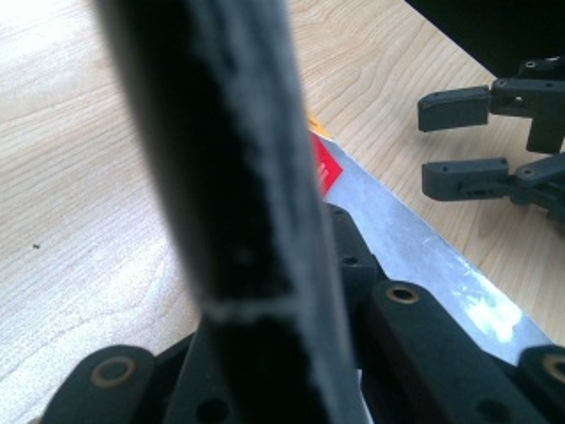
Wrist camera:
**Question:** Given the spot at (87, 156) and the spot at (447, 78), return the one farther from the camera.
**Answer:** spot at (447, 78)

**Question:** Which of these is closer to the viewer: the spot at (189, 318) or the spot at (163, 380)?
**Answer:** spot at (163, 380)

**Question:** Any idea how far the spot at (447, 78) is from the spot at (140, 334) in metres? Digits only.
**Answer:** 0.304

